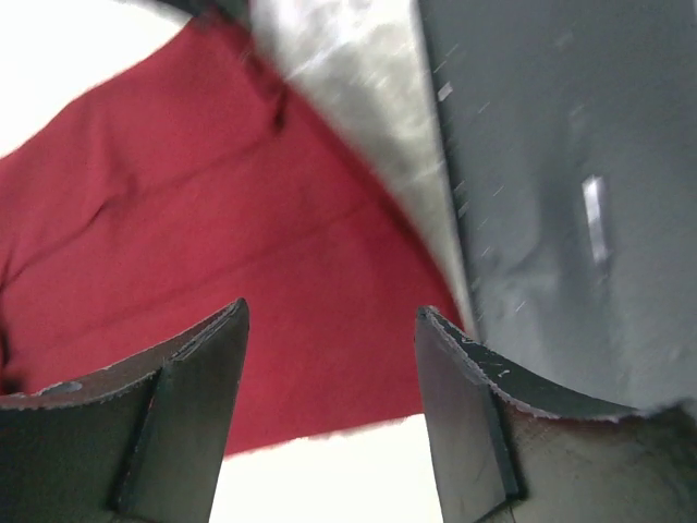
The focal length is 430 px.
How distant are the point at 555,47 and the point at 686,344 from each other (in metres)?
0.154

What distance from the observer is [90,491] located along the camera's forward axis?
0.064m

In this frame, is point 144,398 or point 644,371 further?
point 644,371

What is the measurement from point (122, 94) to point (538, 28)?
10.21 inches

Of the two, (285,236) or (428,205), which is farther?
(285,236)

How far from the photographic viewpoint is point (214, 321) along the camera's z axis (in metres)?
0.122

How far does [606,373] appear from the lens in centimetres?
21.0

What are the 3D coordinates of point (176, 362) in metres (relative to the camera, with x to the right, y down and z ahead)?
(-0.037, 0.021, 0.092)

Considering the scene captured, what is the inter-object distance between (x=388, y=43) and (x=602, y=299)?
175 mm

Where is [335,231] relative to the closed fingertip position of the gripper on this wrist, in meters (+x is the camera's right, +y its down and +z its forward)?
(-0.001, -0.037, 0.100)

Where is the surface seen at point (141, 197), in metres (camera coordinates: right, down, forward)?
(-0.140, -0.045, 0.288)

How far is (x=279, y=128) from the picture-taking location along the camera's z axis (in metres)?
0.254

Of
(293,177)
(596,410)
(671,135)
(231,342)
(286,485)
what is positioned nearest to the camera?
(596,410)

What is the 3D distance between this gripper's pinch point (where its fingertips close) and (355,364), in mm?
112

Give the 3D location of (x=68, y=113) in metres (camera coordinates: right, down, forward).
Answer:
(-0.200, -0.108, 0.302)

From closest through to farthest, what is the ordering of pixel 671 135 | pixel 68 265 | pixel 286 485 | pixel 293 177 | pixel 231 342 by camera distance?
pixel 231 342
pixel 671 135
pixel 293 177
pixel 286 485
pixel 68 265

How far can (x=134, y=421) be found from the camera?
2.86 inches

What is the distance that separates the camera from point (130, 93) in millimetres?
285

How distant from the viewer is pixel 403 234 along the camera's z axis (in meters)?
0.239

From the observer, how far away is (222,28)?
18.9 cm

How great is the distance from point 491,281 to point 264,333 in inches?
5.53

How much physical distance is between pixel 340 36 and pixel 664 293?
0.703ft

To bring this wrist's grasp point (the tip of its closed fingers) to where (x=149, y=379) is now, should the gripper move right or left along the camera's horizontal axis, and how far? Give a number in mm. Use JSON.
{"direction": "left", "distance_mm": 32}

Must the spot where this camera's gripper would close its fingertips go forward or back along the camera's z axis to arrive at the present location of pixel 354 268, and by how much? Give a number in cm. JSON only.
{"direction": "forward", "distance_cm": 9.9}

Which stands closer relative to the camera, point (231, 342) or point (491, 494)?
point (491, 494)

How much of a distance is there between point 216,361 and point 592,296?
0.183 metres

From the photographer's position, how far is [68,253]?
31.2 cm
